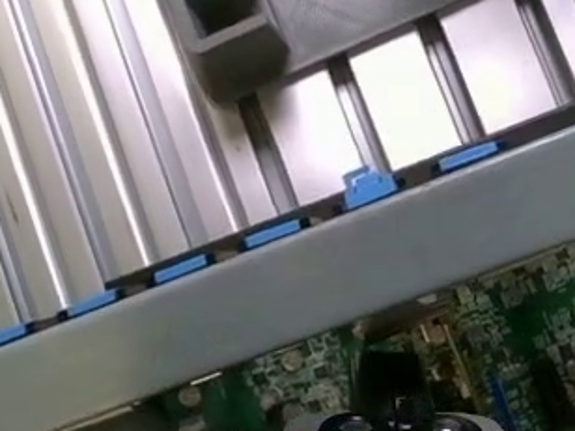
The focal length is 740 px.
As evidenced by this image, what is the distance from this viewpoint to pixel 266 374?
279 mm

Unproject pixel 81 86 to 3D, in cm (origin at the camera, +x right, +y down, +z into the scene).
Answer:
(-8.8, -5.5, 31.6)

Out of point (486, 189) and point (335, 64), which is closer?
point (486, 189)

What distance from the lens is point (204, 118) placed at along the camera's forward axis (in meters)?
0.31

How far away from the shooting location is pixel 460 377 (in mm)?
263

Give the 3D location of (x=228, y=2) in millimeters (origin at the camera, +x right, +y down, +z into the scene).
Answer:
(-22, -82, 280)

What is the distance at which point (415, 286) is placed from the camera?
11.8cm

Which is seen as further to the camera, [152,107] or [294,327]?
[152,107]

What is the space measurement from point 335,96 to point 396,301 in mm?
188

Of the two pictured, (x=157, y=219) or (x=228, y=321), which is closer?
(x=228, y=321)

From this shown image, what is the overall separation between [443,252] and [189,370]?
0.152 ft

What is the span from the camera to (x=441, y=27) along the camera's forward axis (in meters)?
0.29

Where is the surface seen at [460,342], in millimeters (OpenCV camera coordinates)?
(63, 46, 265)

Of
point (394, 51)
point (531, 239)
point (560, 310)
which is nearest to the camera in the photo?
point (531, 239)

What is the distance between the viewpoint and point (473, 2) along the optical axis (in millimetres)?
285

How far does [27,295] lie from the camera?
1.048 feet

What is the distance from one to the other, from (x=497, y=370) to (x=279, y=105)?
0.437ft

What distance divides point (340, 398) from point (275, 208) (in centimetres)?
7.9

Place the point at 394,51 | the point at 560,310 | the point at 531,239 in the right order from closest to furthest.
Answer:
the point at 531,239, the point at 560,310, the point at 394,51

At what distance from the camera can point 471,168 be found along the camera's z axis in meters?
0.12

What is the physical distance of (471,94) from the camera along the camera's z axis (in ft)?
0.94

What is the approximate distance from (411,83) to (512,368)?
0.12 m

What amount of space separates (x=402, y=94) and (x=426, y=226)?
18.2cm
